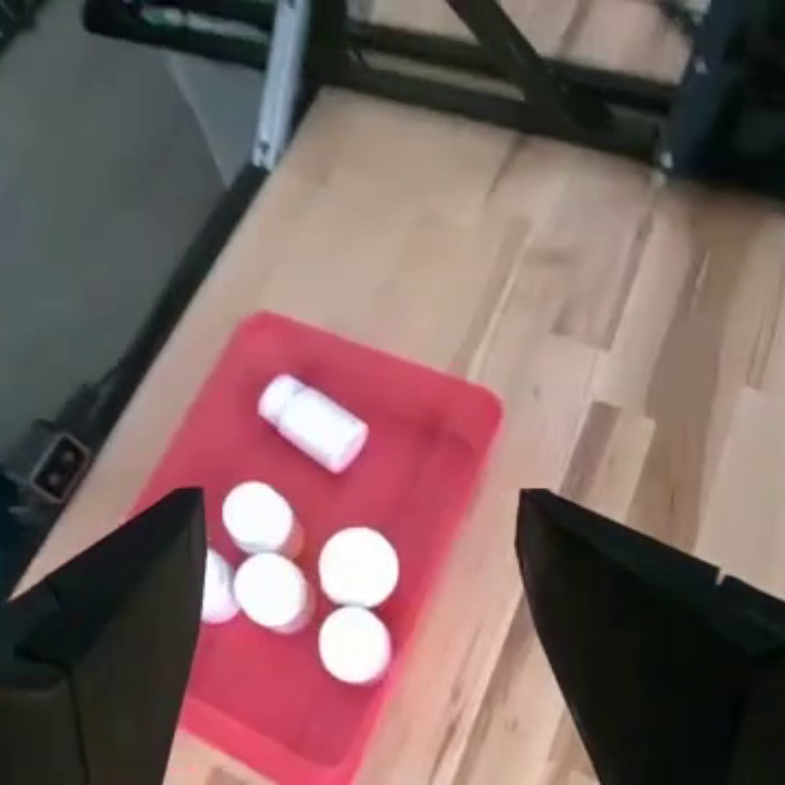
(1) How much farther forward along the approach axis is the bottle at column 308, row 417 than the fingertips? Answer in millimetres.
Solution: 347 mm.
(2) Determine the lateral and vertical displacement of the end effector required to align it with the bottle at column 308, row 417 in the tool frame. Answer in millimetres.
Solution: Left by 9 mm / down by 128 mm.
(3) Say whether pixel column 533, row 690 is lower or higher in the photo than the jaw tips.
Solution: Lower.
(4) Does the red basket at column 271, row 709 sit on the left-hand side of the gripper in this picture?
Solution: Yes.
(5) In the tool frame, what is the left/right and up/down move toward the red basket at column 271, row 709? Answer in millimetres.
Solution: Left by 33 mm / down by 284 mm.
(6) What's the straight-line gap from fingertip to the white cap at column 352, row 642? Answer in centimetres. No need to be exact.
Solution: 30 cm.
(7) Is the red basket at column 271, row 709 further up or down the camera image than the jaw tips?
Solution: Down.
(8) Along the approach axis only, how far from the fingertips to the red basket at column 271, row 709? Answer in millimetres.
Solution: 247 mm.
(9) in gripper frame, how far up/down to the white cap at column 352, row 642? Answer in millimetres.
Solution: Down by 205 mm.
